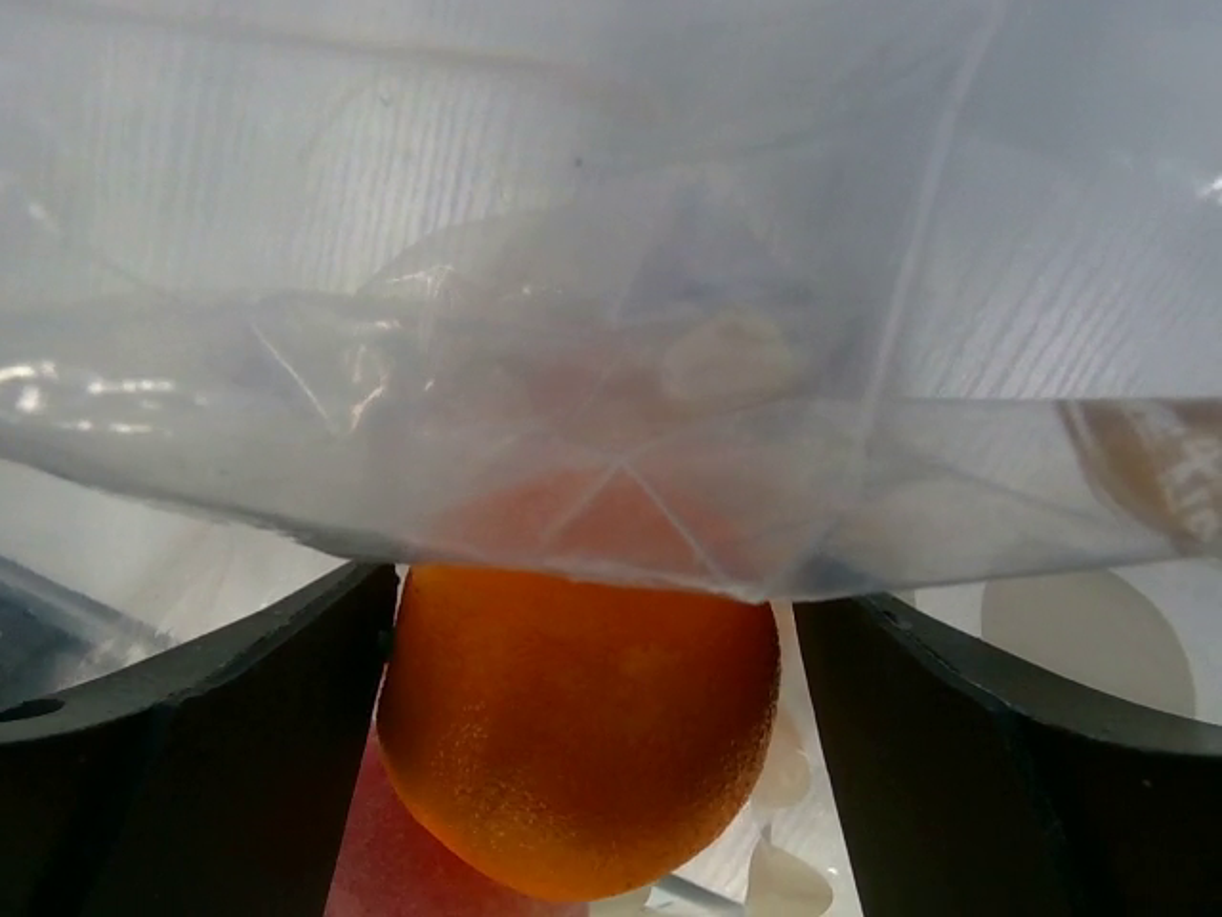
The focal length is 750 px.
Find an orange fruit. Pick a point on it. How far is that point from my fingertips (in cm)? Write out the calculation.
Where the fingertips would meet: pixel (592, 566), depth ≈ 14.9 cm
Orange fruit: pixel (575, 730), depth ≈ 11.2 cm
Ahead = object depth - fingertip depth = 11.2 - 14.9 = -3.7 cm
Right of the fingertips ≈ -0.2 cm
Down from the fingertips ≈ 2.0 cm
Straight-line distance = sqrt(ahead^2 + right^2 + down^2) = sqrt((-3.7)^2 + (-0.2)^2 + 2.0^2) = 4.2 cm
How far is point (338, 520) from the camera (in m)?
0.19
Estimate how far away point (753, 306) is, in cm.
15.5
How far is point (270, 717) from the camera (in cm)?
9.3
